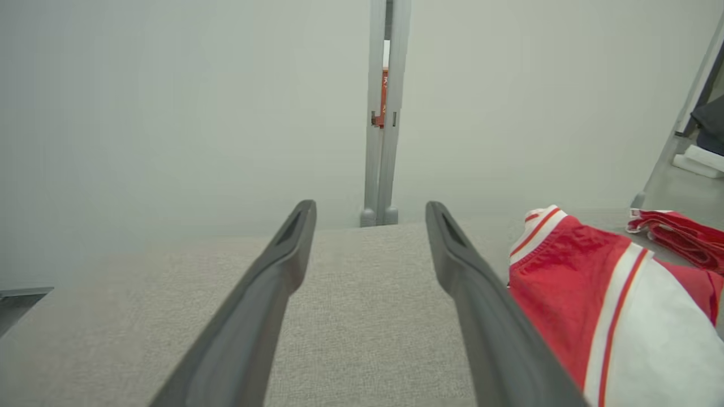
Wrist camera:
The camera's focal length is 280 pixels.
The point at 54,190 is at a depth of 581mm.
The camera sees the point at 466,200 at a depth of 813mm.
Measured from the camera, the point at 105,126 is 550mm away.
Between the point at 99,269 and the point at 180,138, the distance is 335mm.
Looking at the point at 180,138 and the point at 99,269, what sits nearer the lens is the point at 99,269.
